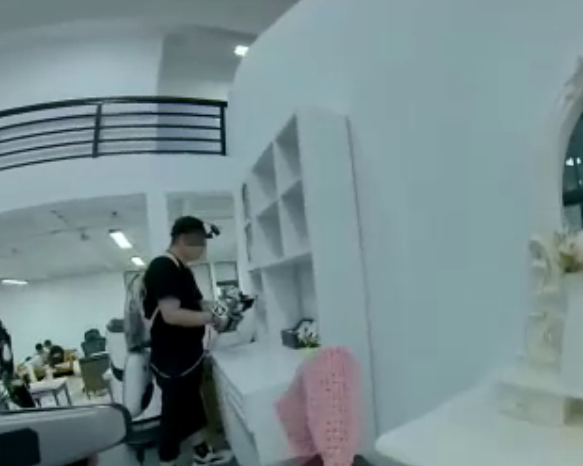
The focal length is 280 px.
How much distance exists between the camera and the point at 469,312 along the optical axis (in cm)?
72.7

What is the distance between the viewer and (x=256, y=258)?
5.959ft

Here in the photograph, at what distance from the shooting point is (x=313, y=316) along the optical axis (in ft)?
5.525

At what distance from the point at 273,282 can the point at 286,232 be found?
477 mm

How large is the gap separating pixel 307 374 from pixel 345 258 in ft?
3.693

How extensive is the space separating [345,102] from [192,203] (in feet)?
8.900

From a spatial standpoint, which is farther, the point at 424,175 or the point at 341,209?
the point at 341,209

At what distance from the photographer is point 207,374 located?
1964 mm

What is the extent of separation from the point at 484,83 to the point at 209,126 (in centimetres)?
345.8

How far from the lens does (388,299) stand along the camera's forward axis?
1066 millimetres

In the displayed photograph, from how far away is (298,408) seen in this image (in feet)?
0.315

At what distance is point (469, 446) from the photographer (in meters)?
0.373

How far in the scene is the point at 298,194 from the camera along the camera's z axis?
1.363m

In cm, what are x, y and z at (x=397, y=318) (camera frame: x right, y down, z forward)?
(41.0, 31.9, 101.0)

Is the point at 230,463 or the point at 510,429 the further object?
the point at 230,463

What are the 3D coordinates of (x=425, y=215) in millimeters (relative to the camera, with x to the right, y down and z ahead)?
(451, -78, 920)

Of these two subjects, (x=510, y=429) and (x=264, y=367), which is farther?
(x=264, y=367)

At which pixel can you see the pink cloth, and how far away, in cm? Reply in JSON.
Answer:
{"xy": [324, 414], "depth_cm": 8.6}
